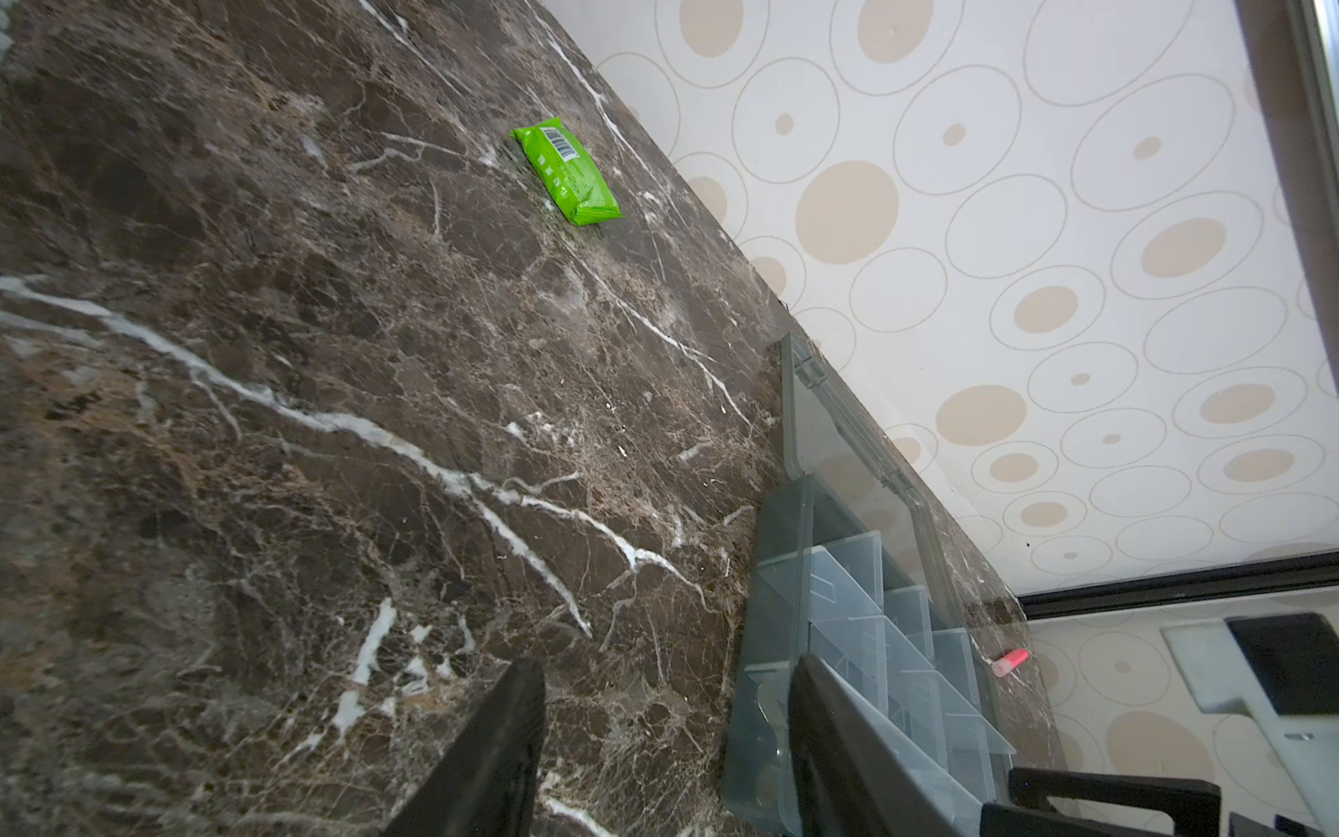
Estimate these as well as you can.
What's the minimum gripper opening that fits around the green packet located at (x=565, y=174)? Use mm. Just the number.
37

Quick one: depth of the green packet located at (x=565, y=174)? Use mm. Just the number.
316

